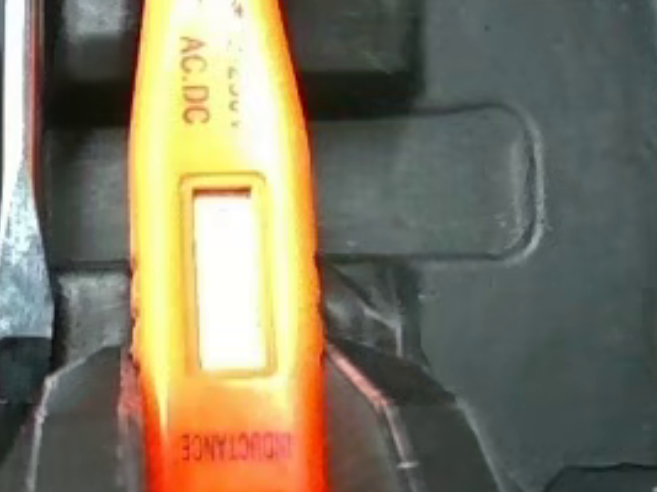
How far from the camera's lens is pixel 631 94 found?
0.133 meters

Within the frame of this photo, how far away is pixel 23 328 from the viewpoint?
0.339 ft

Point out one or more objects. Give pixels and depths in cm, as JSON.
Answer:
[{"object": "orange voltage tester", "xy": [220, 107], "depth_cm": 9.8}]

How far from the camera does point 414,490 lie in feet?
0.222

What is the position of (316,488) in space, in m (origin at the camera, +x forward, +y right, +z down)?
(0.087, -0.001, 0.022)

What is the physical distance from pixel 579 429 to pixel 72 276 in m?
0.066

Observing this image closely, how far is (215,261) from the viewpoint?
0.092 metres

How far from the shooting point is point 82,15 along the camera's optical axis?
105mm

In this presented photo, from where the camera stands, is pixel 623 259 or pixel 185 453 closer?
pixel 185 453

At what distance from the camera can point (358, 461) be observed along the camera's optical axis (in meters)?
0.080

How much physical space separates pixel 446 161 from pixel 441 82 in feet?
0.033

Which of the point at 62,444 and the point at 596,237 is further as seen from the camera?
the point at 596,237

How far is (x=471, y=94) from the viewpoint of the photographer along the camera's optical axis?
131 mm

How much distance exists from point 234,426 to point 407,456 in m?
0.022

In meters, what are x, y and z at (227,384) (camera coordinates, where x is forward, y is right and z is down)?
(0.088, -0.009, 0.013)

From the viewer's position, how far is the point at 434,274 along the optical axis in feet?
0.412

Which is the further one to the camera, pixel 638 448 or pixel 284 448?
pixel 638 448
